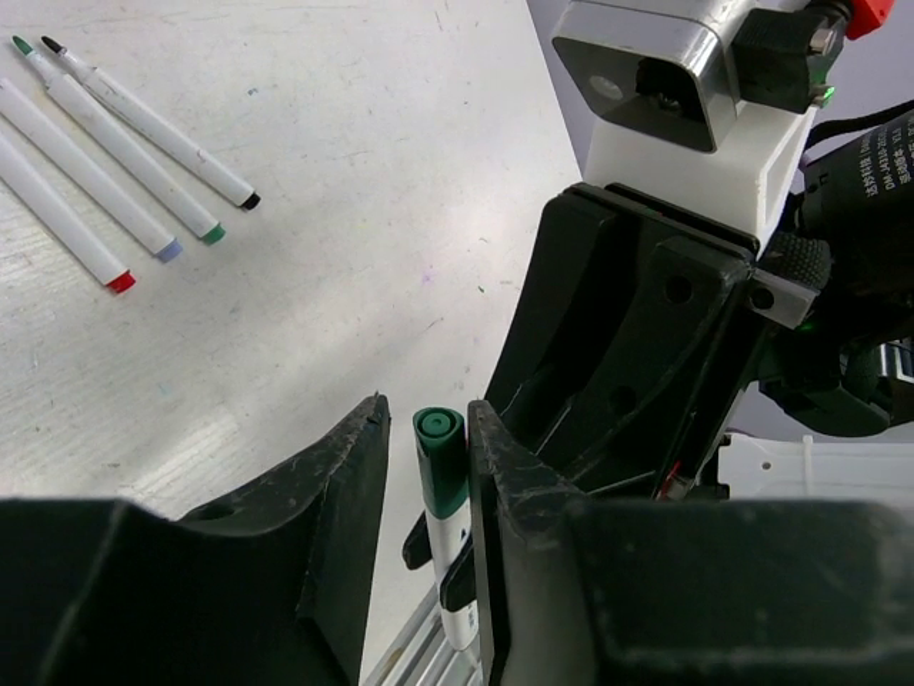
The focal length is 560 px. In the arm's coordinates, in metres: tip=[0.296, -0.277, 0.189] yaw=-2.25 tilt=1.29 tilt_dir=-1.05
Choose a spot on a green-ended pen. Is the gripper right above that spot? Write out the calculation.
Green-ended pen: pixel (436, 425)
Going straight down, the gripper lands at: (137, 436)
Gap right in the image ≈ -0.010 m (measured parallel to the ground, though from here the point appears right of the landing spot)
Gap up in the image ≈ -0.005 m
Image right, in the arm's axes = (cos(yaw), sin(yaw)) = (cos(-2.25), sin(-2.25)) = (-0.628, -0.778)
Image up, in the arm's axes = (-sin(yaw), cos(yaw)) = (0.778, -0.628)
Move = gap right × image right + gap up × image up = -0.010 × (-0.628, -0.778) + (-0.005) × (0.778, -0.628) = (0.002, 0.011) m
New position = tip + move = (0.296, -0.277) + (0.002, 0.011) = (0.298, -0.266) m
Distance to move = √(0.002² + 0.011²) = 0.011 m
Lined up (within 0.02 m)? 0.011 < 0.02, so yes
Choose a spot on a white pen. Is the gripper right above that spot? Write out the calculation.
White pen: pixel (100, 85)
Going straight down, the gripper lands at: (137, 436)
Gap right in the image ≈ -0.040 m
Gap up in the image ≈ 0.155 m
Image right, in the arm's axes = (cos(yaw), sin(yaw)) = (cos(-2.25), sin(-2.25)) = (-0.628, -0.778)
Image up, in the arm's axes = (-sin(yaw), cos(yaw)) = (0.778, -0.628)
Move = gap right × image right + gap up × image up = -0.040 × (-0.628, -0.778) + 0.155 × (0.778, -0.628) = (0.146, -0.066) m
New position = tip + move = (0.296, -0.277) + (0.146, -0.066) = (0.442, -0.343) m
Distance to move = √(0.146² + (-0.066)²) = 0.160 m
Lined up (within 0.02 m)? 0.160 ≥ 0.02, so no
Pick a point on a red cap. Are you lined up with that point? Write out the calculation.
Red cap: pixel (124, 279)
Going straight down, the gripper lands at: (137, 436)
Gap right in the image ≈ -0.019 m
Gap up in the image ≈ 0.068 m
Image right, in the arm's axes = (cos(yaw), sin(yaw)) = (cos(-2.25), sin(-2.25)) = (-0.628, -0.778)
Image up, in the arm's axes = (-sin(yaw), cos(yaw)) = (0.778, -0.628)
Move = gap right × image right + gap up × image up = -0.019 × (-0.628, -0.778) + 0.068 × (0.778, -0.628) = (0.065, -0.028) m
New position = tip + move = (0.296, -0.277) + (0.065, -0.028) = (0.361, -0.305) m
Distance to move = √(0.065² + (-0.028)²) = 0.071 m
Lined up (within 0.02 m)? 0.071 ≥ 0.02, so no
